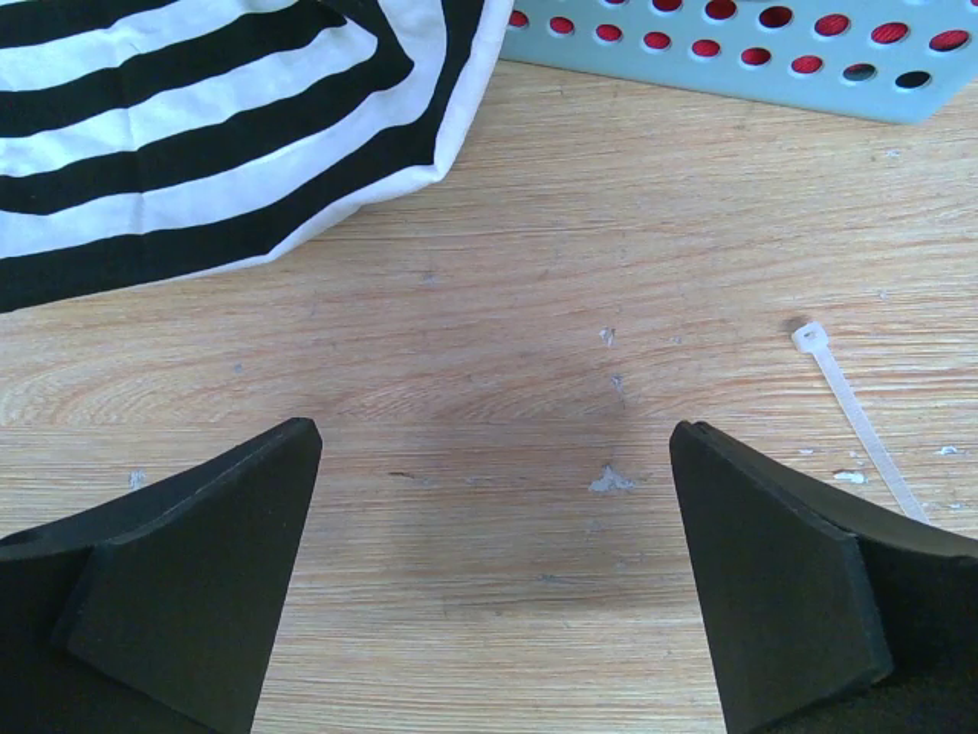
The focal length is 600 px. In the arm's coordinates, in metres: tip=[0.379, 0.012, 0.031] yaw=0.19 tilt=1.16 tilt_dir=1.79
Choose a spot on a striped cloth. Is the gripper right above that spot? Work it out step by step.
Striped cloth: at (185, 136)
Spot straight below the gripper: (472, 453)
Offset right in the image ≈ -0.099 m
Offset up in the image ≈ 0.110 m
Image right, in the arm's axes = (cos(yaw), sin(yaw)) = (cos(0.19), sin(0.19)) = (0.982, 0.189)
Image up, in the arm's axes = (-sin(yaw), cos(yaw)) = (-0.189, 0.982)
Move = offset right × image right + offset up × image up = -0.099 × (0.982, 0.189) + 0.110 × (-0.189, 0.982) = (-0.118, 0.089) m
Goal = tip + move = (0.379, 0.012) + (-0.118, 0.089) = (0.261, 0.101) m
Length of the move = √((-0.118)² + 0.089²) = 0.148 m
Lined up (within 0.02 m)? 0.148 ≥ 0.02, so no
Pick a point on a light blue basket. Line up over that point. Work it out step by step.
Light blue basket: at (877, 60)
Spot straight below the gripper: (472, 453)
Offset right in the image ≈ 0.118 m
Offset up in the image ≈ 0.103 m
Image right, in the arm's axes = (cos(yaw), sin(yaw)) = (cos(0.19), sin(0.19)) = (0.982, 0.189)
Image up, in the arm's axes = (-sin(yaw), cos(yaw)) = (-0.189, 0.982)
Move = offset right × image right + offset up × image up = 0.118 × (0.982, 0.189) + 0.103 × (-0.189, 0.982) = (0.096, 0.123) m
Goal = tip + move = (0.379, 0.012) + (0.096, 0.123) = (0.475, 0.135) m
Length of the move = √(0.096² + 0.123²) = 0.156 m
Lined up before the move (within 0.02 m)? 0.156 ≥ 0.02, so no
